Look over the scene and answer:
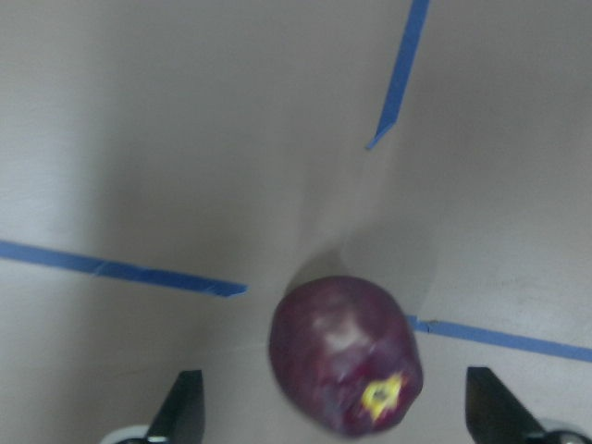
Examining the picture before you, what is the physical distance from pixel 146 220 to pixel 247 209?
0.204 ft

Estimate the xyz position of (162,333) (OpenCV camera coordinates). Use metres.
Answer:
(-0.089, 0.072, 0.281)

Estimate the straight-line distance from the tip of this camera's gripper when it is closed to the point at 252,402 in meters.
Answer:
0.16

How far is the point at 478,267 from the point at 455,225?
0.04 metres

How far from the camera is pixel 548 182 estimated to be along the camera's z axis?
28.7 centimetres

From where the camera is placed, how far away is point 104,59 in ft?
0.80

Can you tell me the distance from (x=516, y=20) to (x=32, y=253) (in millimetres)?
329

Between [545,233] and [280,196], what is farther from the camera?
[545,233]

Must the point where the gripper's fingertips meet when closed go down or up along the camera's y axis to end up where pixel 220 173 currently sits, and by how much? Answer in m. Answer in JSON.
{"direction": "up", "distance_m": 0.088}

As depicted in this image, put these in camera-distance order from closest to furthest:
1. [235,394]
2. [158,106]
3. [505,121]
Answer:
[158,106] < [505,121] < [235,394]

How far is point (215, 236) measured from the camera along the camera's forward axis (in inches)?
10.67

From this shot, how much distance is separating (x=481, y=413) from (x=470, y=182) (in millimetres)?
180

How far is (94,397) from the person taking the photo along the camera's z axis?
28.7cm

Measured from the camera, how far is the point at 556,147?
0.926 feet

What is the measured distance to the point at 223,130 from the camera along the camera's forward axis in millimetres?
258

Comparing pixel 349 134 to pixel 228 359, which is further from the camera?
pixel 228 359

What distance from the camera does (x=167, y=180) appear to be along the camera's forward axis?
0.26 m

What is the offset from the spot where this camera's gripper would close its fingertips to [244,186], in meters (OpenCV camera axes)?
(-0.046, -0.081, 0.106)

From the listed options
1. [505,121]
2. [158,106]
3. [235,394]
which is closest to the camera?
[158,106]

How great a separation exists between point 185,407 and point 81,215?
0.582 feet

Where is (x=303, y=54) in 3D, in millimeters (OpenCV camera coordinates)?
(3, -100, 253)

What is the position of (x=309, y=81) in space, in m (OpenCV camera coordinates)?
(0.007, -0.085, 0.257)

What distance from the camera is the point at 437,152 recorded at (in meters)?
0.27

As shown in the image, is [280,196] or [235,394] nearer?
[280,196]

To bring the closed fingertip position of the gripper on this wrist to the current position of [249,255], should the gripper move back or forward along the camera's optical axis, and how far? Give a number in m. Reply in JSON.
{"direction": "forward", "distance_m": 0.116}

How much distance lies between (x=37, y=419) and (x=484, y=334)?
1.026 ft

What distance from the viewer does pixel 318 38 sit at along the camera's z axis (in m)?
0.25
